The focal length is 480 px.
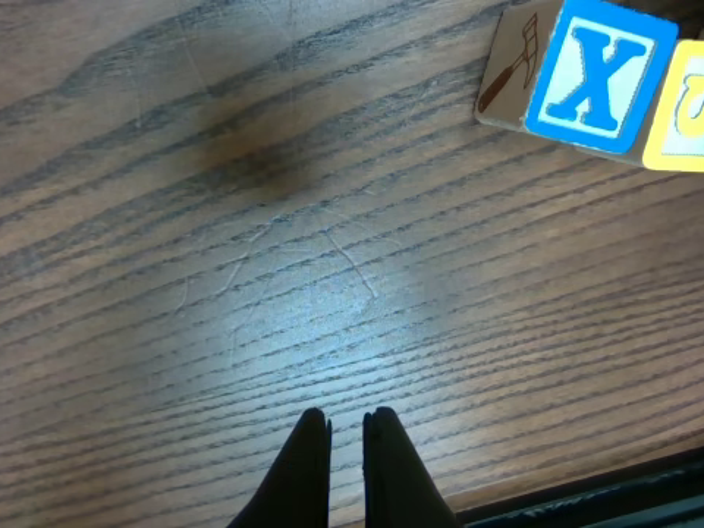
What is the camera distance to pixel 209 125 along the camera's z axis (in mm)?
128

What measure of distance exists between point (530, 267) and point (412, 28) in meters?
0.084

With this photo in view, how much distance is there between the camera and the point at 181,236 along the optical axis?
0.455 ft

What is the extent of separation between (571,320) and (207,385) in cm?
12.9

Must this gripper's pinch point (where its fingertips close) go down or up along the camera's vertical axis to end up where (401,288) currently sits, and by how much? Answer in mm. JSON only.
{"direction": "up", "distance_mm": 26}

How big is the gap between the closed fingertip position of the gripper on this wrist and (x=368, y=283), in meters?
0.065

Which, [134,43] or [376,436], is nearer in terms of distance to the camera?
[376,436]

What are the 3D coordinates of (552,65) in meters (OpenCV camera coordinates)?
(0.044, -0.044, 0.106)

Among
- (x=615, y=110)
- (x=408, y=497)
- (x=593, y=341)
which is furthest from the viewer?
(x=593, y=341)

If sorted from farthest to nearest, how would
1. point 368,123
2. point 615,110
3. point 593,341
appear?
point 593,341
point 368,123
point 615,110

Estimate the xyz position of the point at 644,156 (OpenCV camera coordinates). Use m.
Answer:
(0.072, -0.026, 0.118)

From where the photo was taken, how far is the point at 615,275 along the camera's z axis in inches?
6.55

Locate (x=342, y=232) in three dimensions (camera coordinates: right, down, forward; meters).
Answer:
(-0.003, -0.010, 0.146)

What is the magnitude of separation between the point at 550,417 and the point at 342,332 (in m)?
0.093

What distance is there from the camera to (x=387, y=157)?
13.9 cm

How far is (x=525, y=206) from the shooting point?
5.97 inches

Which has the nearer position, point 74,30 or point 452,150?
point 74,30

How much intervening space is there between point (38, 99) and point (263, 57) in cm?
5.9

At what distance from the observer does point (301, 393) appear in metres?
0.165

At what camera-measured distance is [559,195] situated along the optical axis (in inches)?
5.99

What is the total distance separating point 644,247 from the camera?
16.4 cm

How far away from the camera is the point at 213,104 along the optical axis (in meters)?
0.127

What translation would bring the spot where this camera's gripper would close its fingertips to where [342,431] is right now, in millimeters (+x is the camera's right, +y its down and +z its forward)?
(0, 28, 79)

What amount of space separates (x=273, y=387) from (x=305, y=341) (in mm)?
21

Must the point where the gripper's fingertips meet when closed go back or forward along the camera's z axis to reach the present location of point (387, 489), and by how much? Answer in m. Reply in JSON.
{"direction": "back", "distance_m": 0.032}

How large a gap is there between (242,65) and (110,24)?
0.033m
